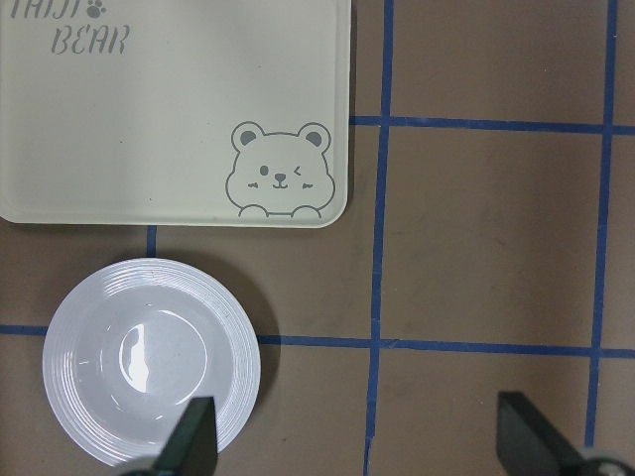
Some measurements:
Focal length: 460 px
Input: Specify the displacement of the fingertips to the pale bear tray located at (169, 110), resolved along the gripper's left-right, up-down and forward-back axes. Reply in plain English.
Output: 173 mm to the left, 162 mm up and 343 mm forward from the fingertips.
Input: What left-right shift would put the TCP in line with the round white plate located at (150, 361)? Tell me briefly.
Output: Close to 196 mm to the left.
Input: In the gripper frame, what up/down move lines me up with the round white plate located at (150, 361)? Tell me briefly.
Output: Move 106 mm down.
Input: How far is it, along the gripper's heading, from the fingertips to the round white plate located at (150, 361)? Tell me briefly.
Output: 328 mm from the fingertips.
